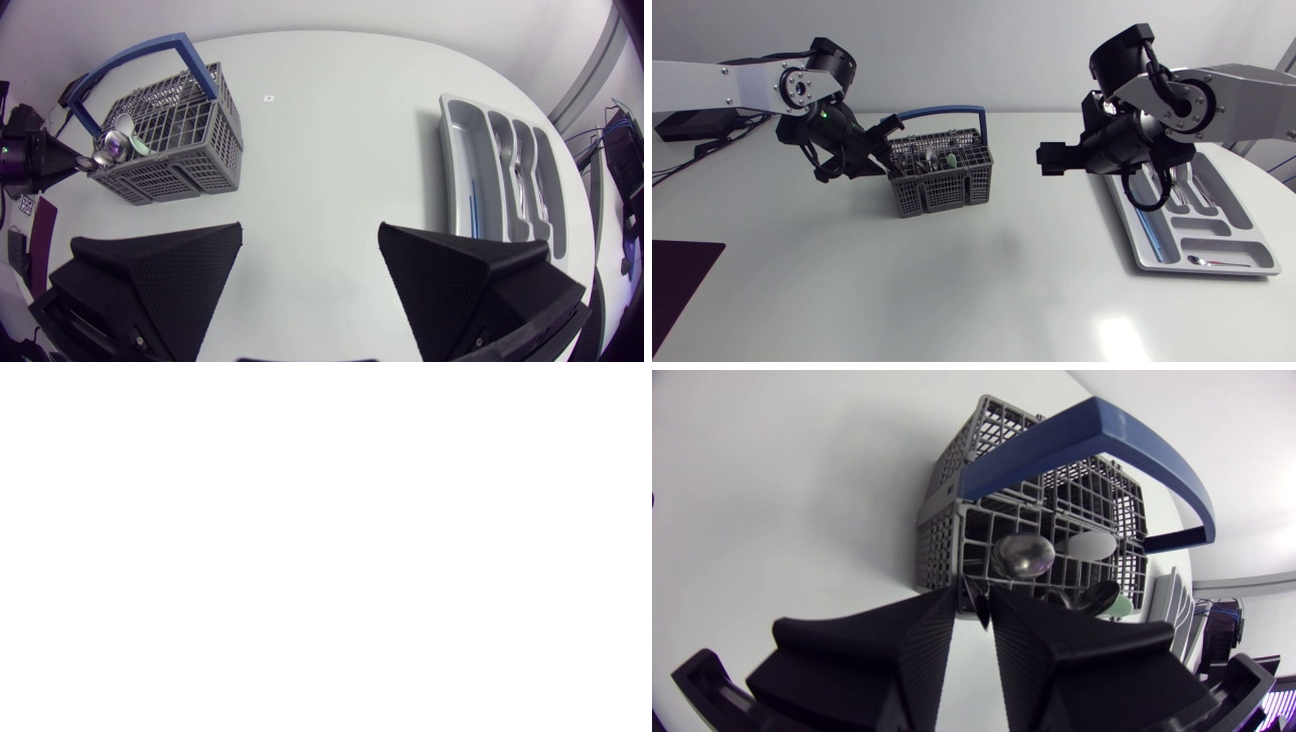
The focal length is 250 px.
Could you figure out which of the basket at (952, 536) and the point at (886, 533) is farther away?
the point at (886, 533)
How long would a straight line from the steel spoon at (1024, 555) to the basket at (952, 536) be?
39 millimeters
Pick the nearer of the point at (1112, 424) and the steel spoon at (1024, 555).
the point at (1112, 424)
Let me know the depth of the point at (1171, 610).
445 millimeters
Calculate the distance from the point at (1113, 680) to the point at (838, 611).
227 millimeters
